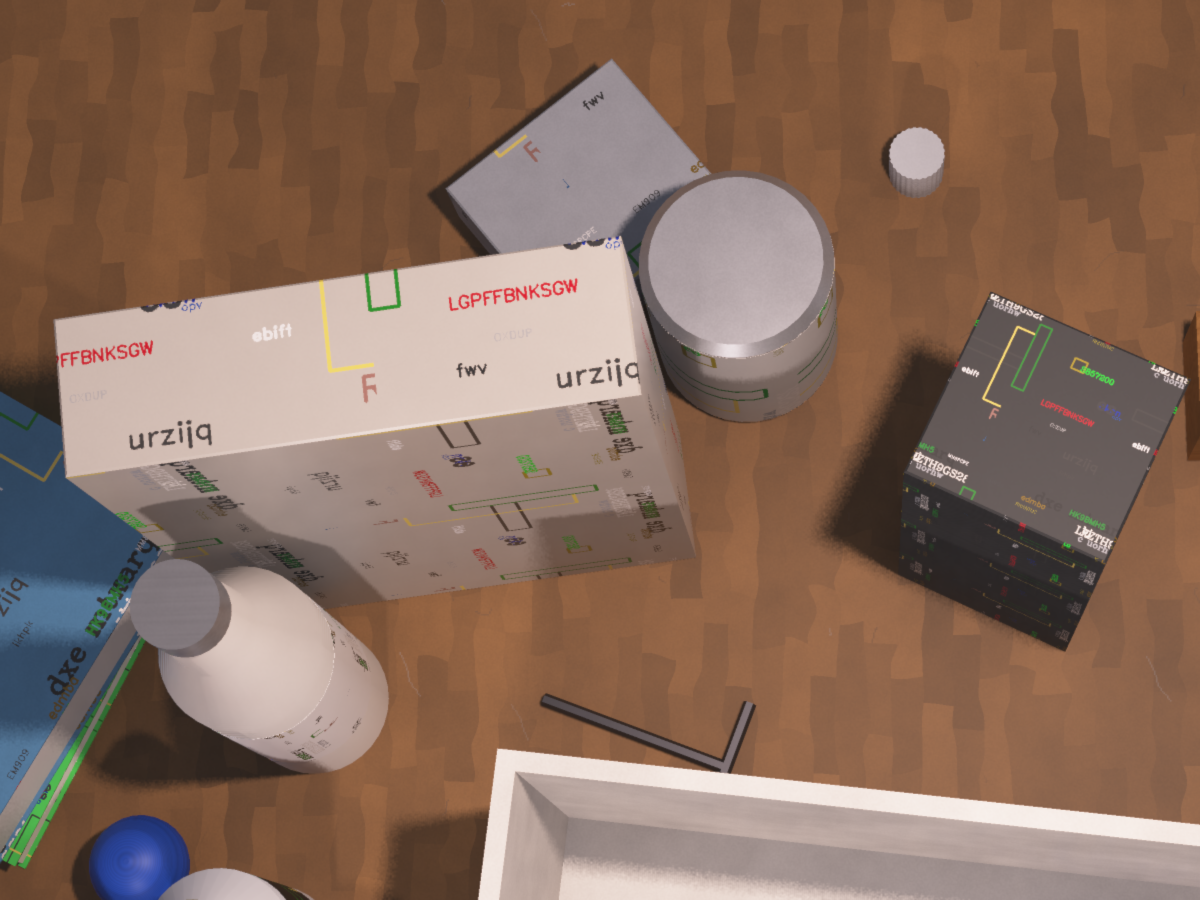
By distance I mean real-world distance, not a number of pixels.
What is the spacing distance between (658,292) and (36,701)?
0.297 metres

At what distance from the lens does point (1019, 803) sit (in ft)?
3.485

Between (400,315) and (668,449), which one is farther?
(668,449)

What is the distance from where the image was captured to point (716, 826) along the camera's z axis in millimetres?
1035

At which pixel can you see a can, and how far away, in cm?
(741, 294), 100.6 cm

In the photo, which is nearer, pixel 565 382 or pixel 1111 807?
pixel 565 382

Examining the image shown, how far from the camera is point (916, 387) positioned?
3.624 ft

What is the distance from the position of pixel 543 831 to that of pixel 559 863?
0.061 m

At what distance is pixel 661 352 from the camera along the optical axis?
3.534 feet

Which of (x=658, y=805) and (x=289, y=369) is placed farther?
(x=658, y=805)

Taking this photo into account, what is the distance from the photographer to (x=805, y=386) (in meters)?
1.082

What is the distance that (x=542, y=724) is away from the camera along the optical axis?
1.088 m

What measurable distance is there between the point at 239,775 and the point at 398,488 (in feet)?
0.751

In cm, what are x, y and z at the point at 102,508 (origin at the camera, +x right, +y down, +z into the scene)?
(-20.0, 2.3, 107.7)

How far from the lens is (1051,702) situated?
42.12 inches

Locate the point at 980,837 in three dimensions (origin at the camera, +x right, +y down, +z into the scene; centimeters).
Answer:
(13.5, 13.7, 94.9)

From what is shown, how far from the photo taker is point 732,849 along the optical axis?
1.066m

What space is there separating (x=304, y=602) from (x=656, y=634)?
0.183 m

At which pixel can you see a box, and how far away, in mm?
[1031,468], 898 mm
